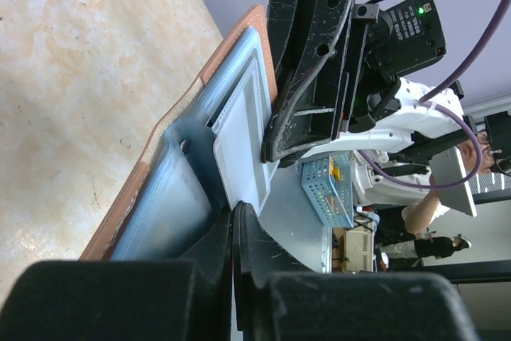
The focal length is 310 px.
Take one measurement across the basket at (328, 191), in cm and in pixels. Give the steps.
Actual size ≈ 20.9 cm
Edge pixels: (325, 157), (328, 226)
Size in the image = √((328 - 325)² + (226 - 157)²) = 69 px
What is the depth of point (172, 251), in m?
0.106
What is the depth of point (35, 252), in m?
0.249
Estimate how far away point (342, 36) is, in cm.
20.7
